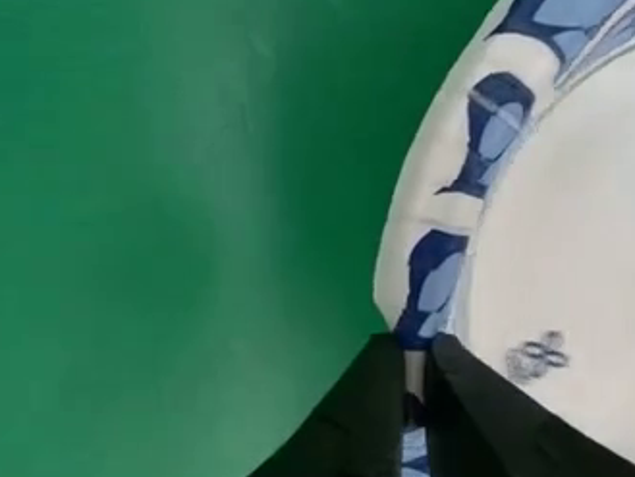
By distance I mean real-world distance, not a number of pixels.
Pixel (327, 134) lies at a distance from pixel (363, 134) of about 0.9 cm.
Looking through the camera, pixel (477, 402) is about 7.7 cm away.
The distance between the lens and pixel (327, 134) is 15.8 cm.
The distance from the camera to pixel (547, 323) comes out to 16.1 cm.
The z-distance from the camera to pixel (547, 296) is 16.0 cm.
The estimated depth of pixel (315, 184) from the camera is 15.9 cm.
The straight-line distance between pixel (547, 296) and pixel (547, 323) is 0.7 cm.
